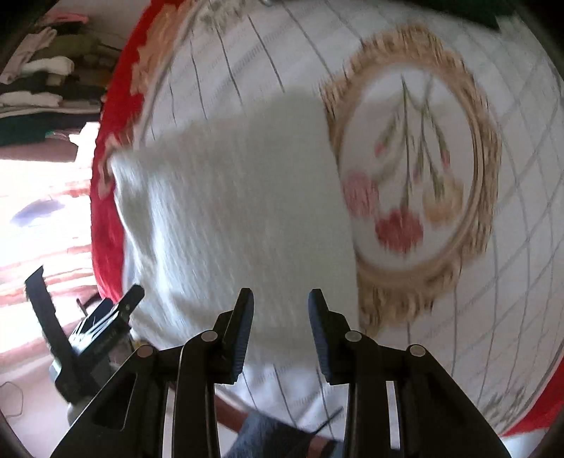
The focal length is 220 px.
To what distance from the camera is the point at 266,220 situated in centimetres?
19.7

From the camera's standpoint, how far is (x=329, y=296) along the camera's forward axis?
0.18m

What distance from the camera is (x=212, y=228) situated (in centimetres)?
22.1

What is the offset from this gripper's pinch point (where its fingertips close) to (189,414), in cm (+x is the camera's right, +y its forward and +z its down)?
(-2.5, -8.7, 1.0)

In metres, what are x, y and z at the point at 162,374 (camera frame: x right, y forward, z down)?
(-0.043, 0.061, 0.048)

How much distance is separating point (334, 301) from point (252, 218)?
106 millimetres

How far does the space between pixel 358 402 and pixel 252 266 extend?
16.9 centimetres

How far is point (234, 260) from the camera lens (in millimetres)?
215

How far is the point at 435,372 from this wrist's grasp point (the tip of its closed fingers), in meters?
0.10

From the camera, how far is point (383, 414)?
1.62 inches

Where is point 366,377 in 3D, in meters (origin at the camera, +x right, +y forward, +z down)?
(0.028, 0.055, 0.042)

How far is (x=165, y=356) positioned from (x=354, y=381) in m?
0.07

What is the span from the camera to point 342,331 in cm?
8.1

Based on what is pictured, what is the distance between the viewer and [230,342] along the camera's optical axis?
0.07 meters

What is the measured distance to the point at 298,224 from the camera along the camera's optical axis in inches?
7.39

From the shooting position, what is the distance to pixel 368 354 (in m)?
0.07

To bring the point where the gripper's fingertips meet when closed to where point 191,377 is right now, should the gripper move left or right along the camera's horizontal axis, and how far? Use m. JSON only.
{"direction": "left", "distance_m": 0.028}

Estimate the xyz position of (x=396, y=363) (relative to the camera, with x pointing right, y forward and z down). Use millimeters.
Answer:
(44, 63, 44)

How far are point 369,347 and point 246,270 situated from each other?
0.515 feet

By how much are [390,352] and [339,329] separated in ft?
0.08

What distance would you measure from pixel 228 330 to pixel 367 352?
0.05 metres
